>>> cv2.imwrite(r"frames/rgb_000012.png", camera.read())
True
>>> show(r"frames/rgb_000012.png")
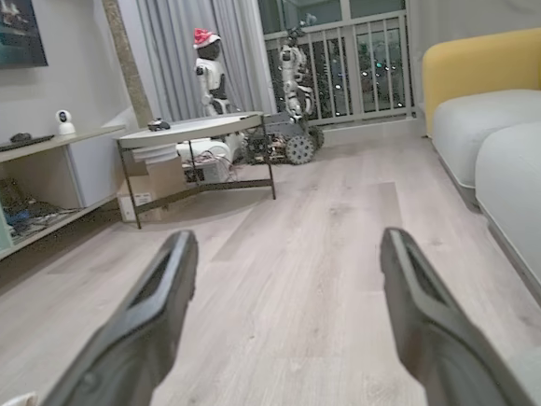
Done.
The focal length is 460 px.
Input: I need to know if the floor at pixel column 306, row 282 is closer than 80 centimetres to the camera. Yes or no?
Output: No
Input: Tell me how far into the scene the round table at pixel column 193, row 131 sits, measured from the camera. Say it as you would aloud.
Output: Two hundred sixteen centimetres
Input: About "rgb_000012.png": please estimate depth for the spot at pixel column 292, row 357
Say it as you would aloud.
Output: One hundred eight centimetres
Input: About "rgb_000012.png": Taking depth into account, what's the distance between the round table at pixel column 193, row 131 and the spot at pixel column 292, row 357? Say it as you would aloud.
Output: One hundred thirty-four centimetres
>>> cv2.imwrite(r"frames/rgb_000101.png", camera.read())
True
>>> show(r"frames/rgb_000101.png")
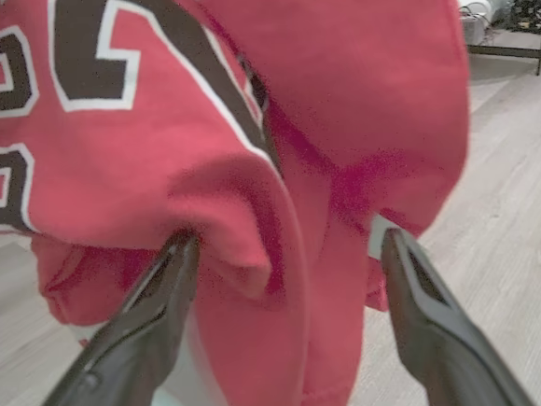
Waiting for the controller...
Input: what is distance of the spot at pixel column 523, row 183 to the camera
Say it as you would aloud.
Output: One hundred twenty centimetres
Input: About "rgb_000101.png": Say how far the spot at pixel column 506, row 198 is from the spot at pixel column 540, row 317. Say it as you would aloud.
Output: Forty-two centimetres
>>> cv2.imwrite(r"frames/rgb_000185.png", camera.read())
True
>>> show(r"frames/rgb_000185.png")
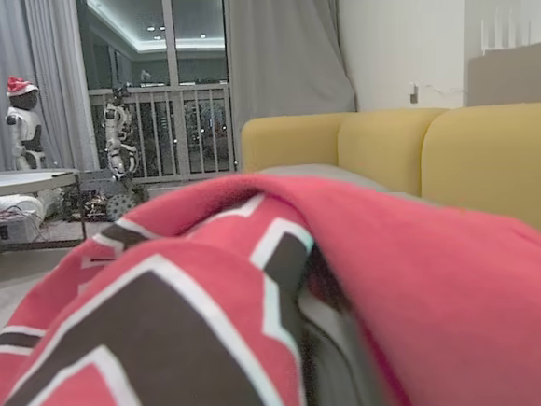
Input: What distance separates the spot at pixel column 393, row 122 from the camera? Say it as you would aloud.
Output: Two hundred three centimetres
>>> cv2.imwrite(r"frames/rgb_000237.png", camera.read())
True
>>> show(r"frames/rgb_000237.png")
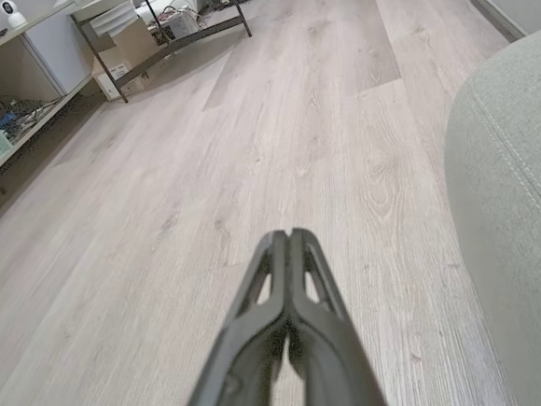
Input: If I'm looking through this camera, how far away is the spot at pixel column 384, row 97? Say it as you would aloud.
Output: One hundred nineteen centimetres
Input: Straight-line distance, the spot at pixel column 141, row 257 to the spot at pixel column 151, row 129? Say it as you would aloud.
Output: Eighty-one centimetres
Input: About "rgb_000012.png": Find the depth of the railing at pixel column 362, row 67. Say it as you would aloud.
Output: Three hundred sixty-eight centimetres
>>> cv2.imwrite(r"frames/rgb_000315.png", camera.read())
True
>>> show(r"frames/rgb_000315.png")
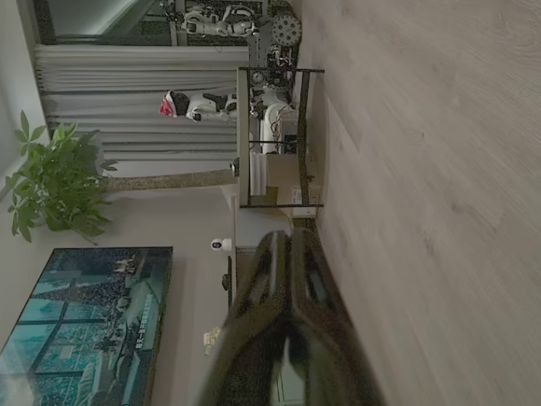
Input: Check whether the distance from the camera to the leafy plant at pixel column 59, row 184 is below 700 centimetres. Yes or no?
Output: Yes
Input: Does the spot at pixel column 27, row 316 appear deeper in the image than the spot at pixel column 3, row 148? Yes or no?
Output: No
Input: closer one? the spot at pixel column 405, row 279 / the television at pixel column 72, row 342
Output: The spot at pixel column 405, row 279
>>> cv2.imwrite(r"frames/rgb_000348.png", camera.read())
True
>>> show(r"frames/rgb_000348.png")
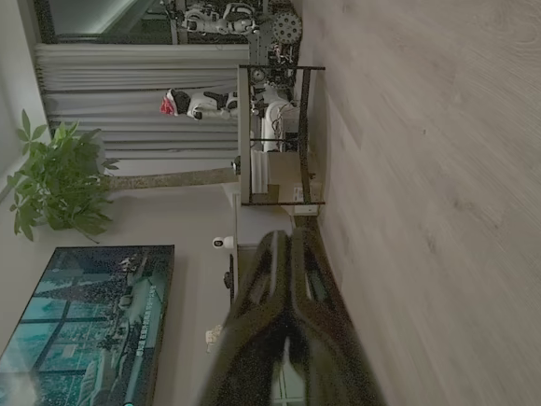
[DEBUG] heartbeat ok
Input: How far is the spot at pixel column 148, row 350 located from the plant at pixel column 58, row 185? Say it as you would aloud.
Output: One hundred fifty-seven centimetres
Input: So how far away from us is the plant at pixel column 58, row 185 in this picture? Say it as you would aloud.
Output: Three hundred twenty-three centimetres
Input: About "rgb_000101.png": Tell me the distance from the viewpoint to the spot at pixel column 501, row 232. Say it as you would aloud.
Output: One hundred two centimetres
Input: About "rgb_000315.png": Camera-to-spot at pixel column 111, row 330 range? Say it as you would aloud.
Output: Two hundred thirty-five centimetres
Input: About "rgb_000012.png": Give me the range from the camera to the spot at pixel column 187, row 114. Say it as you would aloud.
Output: Three hundred sixty centimetres
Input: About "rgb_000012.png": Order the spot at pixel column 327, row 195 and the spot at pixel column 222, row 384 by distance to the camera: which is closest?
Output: The spot at pixel column 222, row 384
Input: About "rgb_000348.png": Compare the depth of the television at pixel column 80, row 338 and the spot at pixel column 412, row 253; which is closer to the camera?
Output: The spot at pixel column 412, row 253
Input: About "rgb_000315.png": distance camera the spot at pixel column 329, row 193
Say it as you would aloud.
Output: Two hundred thirty-five centimetres
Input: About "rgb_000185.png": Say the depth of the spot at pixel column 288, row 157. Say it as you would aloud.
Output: Two hundred ninety-one centimetres
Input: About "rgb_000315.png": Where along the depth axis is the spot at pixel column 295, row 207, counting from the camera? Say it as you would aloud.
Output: Two hundred fifty-three centimetres
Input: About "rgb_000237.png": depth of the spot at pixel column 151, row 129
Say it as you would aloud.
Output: One hundred seventy-eight centimetres
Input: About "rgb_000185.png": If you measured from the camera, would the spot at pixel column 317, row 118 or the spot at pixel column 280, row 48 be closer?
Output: The spot at pixel column 317, row 118
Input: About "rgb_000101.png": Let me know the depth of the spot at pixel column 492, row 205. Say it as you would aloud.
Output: One hundred thirteen centimetres
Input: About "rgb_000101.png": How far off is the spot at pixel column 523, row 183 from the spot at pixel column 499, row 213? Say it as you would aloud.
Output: Eighteen centimetres
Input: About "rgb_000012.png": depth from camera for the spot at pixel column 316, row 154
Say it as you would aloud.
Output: Three hundred thirty-four centimetres
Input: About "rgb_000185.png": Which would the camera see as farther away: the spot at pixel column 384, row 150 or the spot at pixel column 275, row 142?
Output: The spot at pixel column 275, row 142
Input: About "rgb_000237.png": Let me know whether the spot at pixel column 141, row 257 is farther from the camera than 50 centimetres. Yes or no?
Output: Yes
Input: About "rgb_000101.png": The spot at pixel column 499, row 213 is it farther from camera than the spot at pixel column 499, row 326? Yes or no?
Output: Yes
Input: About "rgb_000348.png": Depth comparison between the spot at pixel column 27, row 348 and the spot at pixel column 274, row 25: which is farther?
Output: The spot at pixel column 274, row 25
